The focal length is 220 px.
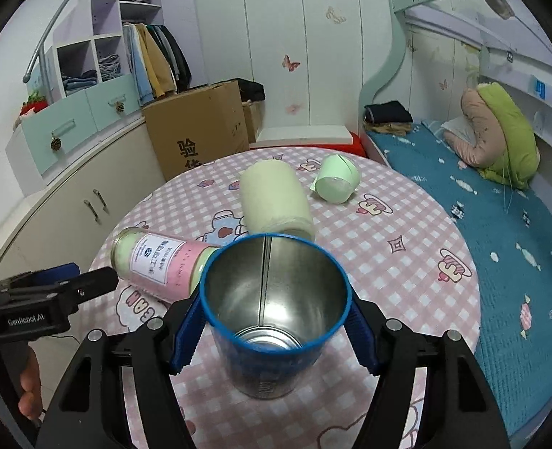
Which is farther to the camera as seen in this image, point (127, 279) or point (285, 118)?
point (285, 118)

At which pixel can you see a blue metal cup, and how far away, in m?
[273, 314], 0.145 m

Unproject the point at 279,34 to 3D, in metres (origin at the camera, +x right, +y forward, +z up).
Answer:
(0.028, 1.113, 1.304)

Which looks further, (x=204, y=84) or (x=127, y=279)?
(x=204, y=84)

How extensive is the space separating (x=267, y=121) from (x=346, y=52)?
0.816m

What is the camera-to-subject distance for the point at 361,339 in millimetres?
77

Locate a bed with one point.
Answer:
[488, 213]

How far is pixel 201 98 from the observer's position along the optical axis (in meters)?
0.829

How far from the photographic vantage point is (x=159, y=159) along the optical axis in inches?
42.28

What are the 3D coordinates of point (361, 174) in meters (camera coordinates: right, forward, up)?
(0.152, 0.368, 0.088)

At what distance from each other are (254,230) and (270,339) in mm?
107

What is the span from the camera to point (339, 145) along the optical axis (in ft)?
4.293

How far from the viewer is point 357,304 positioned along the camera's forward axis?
0.091 meters

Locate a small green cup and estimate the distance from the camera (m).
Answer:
(335, 183), 0.285 m

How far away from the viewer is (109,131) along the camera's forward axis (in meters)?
0.805

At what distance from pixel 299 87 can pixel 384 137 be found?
27.44 inches

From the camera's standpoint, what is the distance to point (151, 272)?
0.174 m

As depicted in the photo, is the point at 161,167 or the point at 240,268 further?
the point at 161,167

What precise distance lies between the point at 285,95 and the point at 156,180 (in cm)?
106.2

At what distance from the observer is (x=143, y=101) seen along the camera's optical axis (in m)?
0.952
